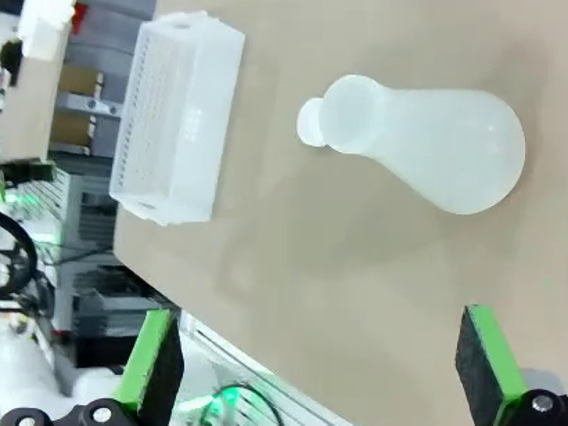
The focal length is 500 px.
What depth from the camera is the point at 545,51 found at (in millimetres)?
359

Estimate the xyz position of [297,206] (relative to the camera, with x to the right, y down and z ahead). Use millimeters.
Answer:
(15, -7, 571)

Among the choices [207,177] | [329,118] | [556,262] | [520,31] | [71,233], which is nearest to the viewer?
[329,118]

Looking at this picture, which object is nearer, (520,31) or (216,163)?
(520,31)

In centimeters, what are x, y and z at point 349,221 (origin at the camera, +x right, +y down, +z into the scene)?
(6.7, 0.9, 51.0)

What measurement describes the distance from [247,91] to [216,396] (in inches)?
21.11

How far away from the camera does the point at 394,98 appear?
0.929 feet

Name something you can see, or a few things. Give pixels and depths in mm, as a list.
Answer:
- flask (432, 150): 307 mm

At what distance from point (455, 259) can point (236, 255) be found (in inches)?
12.45

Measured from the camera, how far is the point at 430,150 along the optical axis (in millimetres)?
306

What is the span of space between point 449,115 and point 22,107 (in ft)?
6.67

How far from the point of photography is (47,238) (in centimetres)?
186.3

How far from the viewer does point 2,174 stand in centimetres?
55.7

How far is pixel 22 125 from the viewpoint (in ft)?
6.04

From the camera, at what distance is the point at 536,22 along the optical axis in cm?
36.4

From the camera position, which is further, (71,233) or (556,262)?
(71,233)

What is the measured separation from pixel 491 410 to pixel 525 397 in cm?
1.2

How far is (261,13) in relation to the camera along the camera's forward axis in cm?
64.5
